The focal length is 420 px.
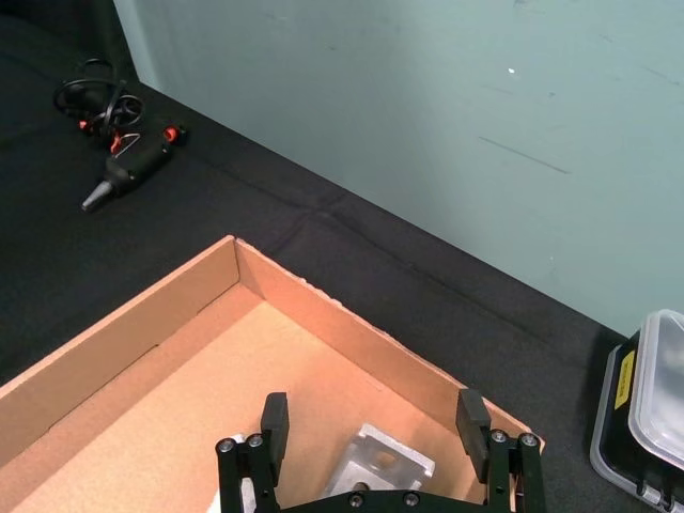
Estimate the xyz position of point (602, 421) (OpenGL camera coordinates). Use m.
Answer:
(0.145, -0.091, -0.231)

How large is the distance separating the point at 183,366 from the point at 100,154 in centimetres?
22.8

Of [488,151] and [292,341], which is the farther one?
[488,151]

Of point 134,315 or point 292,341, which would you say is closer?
point 134,315

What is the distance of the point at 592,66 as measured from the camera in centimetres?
42.8

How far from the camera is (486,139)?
21.30 inches

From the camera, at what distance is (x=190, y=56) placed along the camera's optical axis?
2.650 feet

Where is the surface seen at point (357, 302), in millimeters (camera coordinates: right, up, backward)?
(11, -31, -284)

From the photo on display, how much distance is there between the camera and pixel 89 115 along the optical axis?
0.353m

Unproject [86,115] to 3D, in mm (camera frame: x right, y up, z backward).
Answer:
(-217, 120, -355)

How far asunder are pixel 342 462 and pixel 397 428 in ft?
0.127

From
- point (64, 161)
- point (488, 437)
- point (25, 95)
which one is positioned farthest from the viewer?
point (25, 95)

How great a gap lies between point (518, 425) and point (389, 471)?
64mm

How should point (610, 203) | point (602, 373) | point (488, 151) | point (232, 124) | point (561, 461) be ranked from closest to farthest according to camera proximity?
point (561, 461), point (602, 373), point (610, 203), point (488, 151), point (232, 124)

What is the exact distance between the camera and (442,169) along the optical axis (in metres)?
0.606

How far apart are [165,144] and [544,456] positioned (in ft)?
1.164

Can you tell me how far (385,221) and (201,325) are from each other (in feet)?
0.530

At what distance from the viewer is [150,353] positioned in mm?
241

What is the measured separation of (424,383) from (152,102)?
0.380 metres

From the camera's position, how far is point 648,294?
20.73 inches

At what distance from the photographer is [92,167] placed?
0.349 m

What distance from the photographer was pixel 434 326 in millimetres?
277

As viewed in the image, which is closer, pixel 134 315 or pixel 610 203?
pixel 134 315
